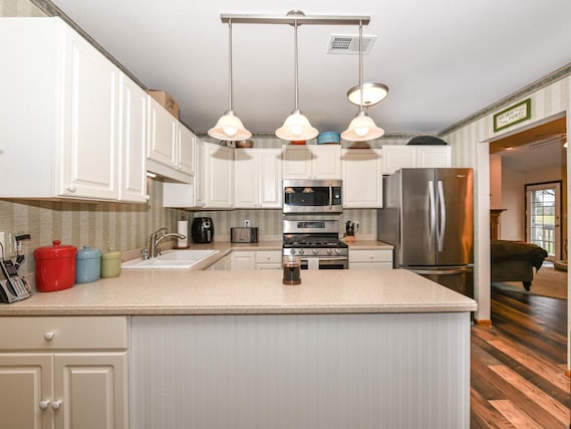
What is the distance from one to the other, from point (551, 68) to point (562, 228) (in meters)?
6.39

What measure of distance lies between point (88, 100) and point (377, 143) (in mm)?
3493

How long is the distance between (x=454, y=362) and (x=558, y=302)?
4073mm

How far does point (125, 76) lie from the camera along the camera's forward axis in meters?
1.70

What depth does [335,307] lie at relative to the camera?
1215mm

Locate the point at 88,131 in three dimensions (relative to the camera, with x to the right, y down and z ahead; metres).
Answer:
(-0.92, -0.39, 1.41)

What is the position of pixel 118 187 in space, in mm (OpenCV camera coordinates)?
(-916, -150, 1642)

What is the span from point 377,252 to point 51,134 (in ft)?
10.1

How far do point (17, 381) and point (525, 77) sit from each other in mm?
3822

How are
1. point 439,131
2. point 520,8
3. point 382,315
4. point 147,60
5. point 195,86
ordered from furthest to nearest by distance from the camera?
point 439,131 → point 195,86 → point 147,60 → point 520,8 → point 382,315

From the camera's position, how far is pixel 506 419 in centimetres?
176

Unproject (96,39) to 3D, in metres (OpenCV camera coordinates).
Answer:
(-1.24, -1.15, 1.97)

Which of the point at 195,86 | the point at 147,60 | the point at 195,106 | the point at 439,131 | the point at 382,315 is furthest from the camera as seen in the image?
the point at 439,131

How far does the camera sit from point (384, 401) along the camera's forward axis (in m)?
1.26

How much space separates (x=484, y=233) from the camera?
319 centimetres

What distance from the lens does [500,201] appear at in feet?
23.7

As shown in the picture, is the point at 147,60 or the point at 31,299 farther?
the point at 147,60

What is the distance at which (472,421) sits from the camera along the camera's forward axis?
1.77m

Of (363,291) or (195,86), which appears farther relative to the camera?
(195,86)

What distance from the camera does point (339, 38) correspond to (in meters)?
1.87

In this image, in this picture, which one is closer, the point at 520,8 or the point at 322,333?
the point at 322,333

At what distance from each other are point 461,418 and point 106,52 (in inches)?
119

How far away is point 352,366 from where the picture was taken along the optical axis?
1268mm
